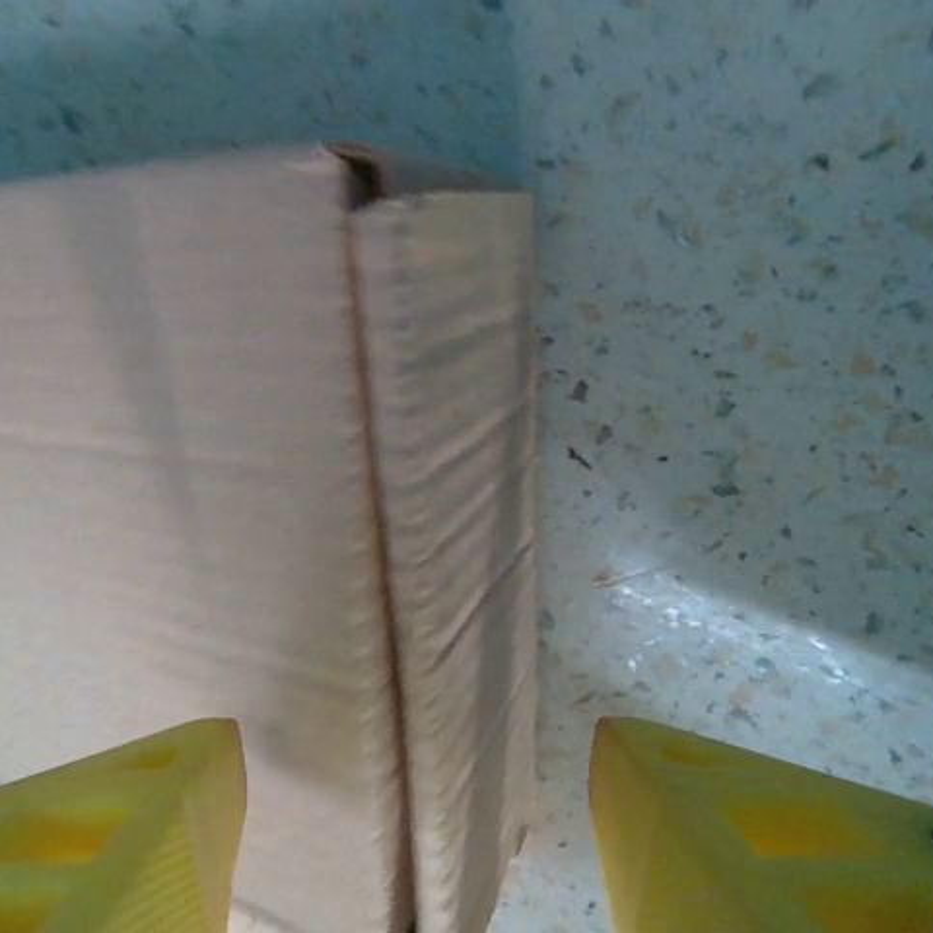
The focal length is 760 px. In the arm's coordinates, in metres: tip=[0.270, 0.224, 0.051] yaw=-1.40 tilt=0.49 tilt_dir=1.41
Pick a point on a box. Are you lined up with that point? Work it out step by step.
Box: at (72, 428)
Spot straight below the gripper: (416, 756)
Gap right in the picture ≈ -0.047 m
Gap up in the picture ≈ 0.038 m
Picture right, in the arm's axes = (cos(yaw), sin(yaw)) = (cos(-1.40), sin(-1.40)) = (0.170, -0.985)
Picture up, in the arm's axes = (-sin(yaw), cos(yaw)) = (0.985, 0.170)
Move = gap right · picture right + gap up · picture up = -0.047 · (0.170, -0.985) + 0.038 · (0.985, 0.170) = (0.029, 0.053) m
Target = tip + move = (0.270, 0.224) + (0.029, 0.053) = (0.299, 0.277) m
Length of the move = √(0.029² + 0.053²) = 0.060 m
Lined up (within 0.02 m)? 0.060 ≥ 0.02, so no
